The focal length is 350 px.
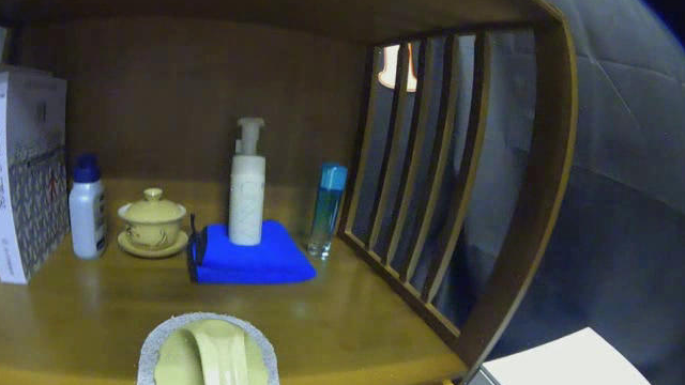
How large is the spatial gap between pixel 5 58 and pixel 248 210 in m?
0.43

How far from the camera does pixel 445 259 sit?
35.8 cm

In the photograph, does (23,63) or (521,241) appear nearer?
(521,241)

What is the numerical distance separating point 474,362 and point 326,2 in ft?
1.46

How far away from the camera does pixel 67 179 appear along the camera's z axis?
37.1 centimetres

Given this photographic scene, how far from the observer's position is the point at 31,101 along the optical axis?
0.24 meters

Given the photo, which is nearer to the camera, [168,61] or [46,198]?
[46,198]

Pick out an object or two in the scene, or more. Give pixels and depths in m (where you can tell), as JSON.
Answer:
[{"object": "tabletop", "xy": [70, 328], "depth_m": 0.201}, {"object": "pale green sponge", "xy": [209, 371]}, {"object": "blue cloth", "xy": [249, 266], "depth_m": 0.357}, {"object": "blue bottle", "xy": [328, 209], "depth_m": 0.456}, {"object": "pump bottle", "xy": [247, 184], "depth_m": 0.411}, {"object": "lidded cup", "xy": [152, 222], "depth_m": 0.335}]

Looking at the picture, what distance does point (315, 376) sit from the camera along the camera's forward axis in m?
0.23

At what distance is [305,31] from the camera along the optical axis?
47.3cm

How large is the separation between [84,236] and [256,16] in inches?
15.42

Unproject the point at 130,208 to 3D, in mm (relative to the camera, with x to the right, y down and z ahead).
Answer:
(-241, 13, 350)

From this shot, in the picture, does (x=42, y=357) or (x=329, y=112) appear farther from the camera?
(x=329, y=112)

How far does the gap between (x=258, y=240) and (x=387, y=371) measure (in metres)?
0.25

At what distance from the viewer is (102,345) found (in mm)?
196

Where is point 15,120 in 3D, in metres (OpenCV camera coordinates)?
(-0.281, -0.098, 0.212)

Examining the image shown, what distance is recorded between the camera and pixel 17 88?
8.15 inches

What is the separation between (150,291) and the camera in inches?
11.44
